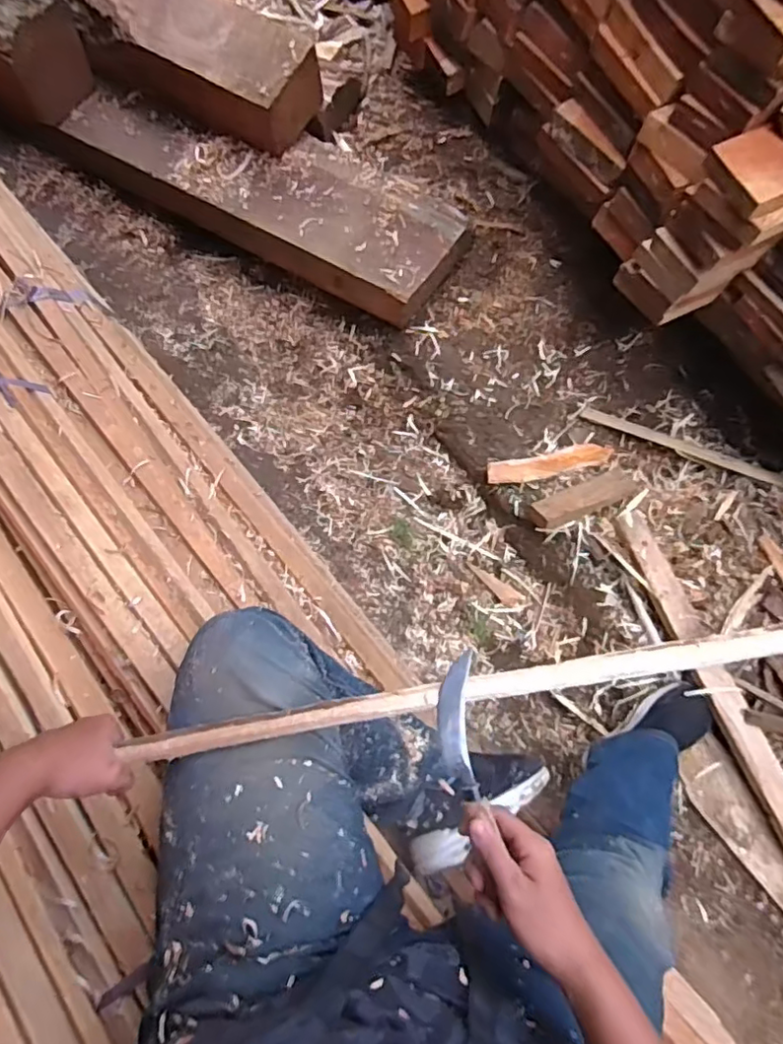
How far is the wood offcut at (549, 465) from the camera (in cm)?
124.0
